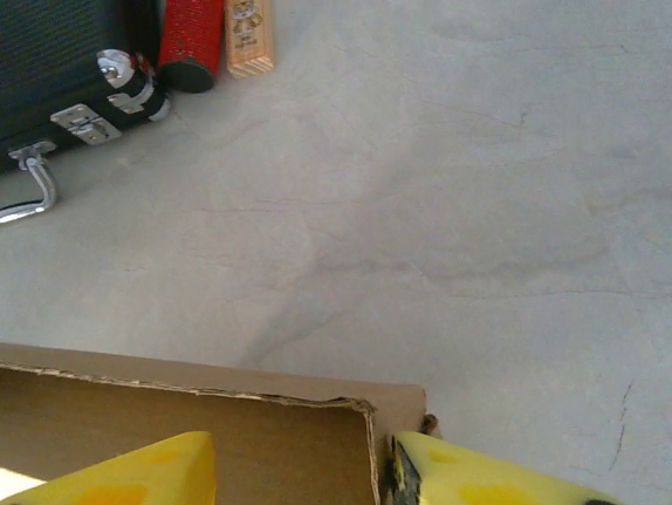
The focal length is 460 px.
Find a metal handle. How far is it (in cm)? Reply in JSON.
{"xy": [1, 218], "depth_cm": 35.1}
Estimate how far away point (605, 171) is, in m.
0.243
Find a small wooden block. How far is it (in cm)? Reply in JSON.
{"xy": [248, 35], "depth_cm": 30.5}
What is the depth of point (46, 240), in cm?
34.5
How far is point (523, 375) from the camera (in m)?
0.238
